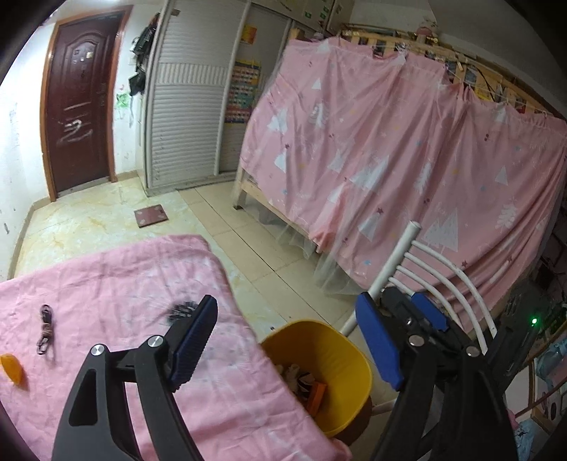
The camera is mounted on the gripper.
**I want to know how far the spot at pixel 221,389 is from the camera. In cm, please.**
I'd say 18.4 cm.

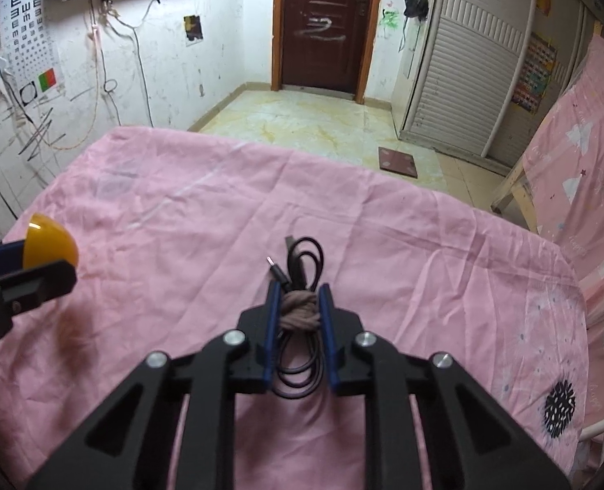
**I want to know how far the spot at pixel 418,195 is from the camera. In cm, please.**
I'd say 17.3 cm.

